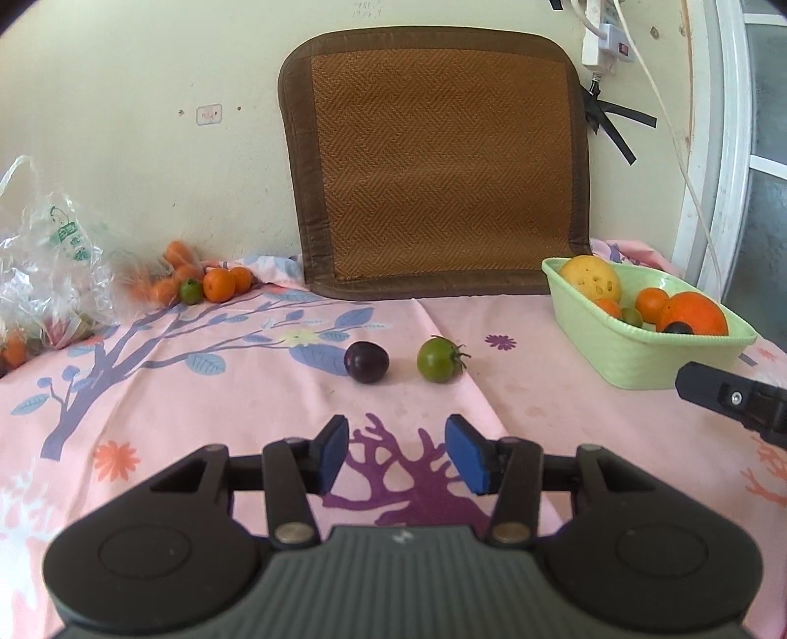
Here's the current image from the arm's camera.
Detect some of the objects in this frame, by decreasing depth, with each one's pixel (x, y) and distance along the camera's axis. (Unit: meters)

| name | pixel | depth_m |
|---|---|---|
| brown woven chair backrest | [425, 161] | 0.391 |
| black strap | [596, 109] | 0.385 |
| orange fruit | [243, 277] | 0.383 |
| orange fruit | [177, 253] | 0.371 |
| orange fruit | [184, 272] | 0.369 |
| orange fruit | [219, 283] | 0.352 |
| green lime | [191, 291] | 0.345 |
| orange fruit | [165, 292] | 0.336 |
| orange fruit | [650, 302] | 0.305 |
| yellow round fruit | [591, 275] | 0.282 |
| green lime | [632, 316] | 0.276 |
| orange fruit | [608, 305] | 0.256 |
| dark purple round fruit | [365, 362] | 0.223 |
| green tomato | [439, 360] | 0.222 |
| orange fruit | [703, 315] | 0.206 |
| light green plastic basket | [628, 357] | 0.205 |
| dark purple round fruit | [675, 327] | 0.203 |

